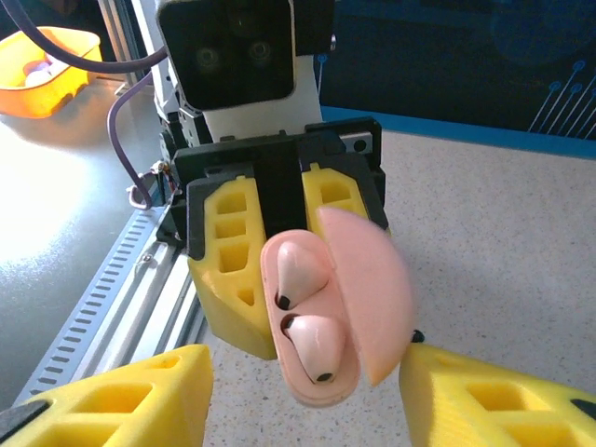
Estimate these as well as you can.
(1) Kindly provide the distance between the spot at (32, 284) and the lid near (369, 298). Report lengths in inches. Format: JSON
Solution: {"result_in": 19.0}
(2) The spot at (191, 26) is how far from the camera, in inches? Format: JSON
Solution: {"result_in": 4.3}
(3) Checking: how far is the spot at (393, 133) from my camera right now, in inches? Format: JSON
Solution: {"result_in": 26.9}
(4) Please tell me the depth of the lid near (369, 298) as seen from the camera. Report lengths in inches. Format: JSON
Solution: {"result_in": 3.4}
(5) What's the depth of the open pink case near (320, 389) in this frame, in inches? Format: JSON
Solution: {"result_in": 3.6}
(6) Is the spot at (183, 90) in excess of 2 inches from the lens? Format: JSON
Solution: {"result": true}
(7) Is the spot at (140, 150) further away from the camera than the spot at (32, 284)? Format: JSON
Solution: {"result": true}
